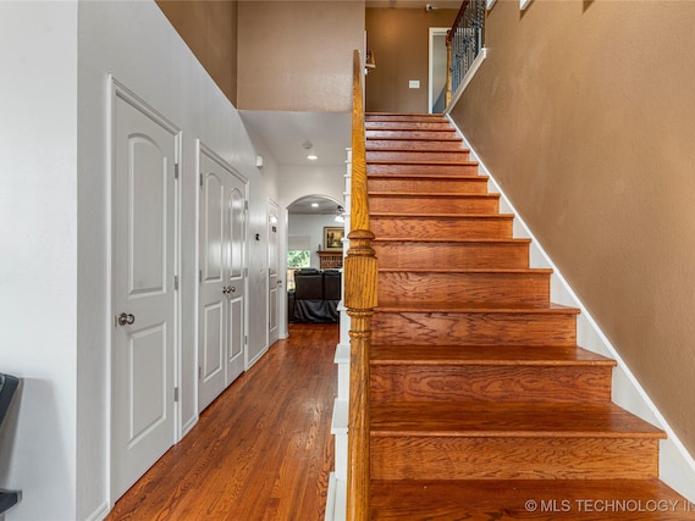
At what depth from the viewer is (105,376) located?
1.75 metres

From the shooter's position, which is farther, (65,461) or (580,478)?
(65,461)

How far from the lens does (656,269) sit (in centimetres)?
133

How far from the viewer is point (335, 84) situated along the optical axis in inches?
151

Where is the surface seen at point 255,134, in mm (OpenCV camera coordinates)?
(-988, -1362, 4255)

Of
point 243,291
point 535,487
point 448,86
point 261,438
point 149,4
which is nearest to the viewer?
point 535,487

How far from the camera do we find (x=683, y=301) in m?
1.21

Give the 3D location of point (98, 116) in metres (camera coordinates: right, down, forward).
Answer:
(-1.06, -0.62, 1.70)

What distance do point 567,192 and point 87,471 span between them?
2512 mm

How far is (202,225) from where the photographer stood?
2.79 m

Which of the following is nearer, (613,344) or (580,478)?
(580,478)

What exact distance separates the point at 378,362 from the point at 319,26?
3.62m

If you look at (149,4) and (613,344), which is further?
(149,4)

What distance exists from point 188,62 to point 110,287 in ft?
5.35

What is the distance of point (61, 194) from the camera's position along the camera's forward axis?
157 cm

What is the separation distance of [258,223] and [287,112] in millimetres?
1261

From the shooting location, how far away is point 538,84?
2282mm

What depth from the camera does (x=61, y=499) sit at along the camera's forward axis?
1571 millimetres

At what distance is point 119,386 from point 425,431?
144 cm

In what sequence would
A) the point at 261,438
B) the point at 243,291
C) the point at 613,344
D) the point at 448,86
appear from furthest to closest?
the point at 448,86, the point at 243,291, the point at 261,438, the point at 613,344

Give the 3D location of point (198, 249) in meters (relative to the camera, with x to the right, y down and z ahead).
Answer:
(-1.03, -0.08, 2.72)

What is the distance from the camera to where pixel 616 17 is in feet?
5.21

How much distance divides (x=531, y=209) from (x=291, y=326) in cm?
504
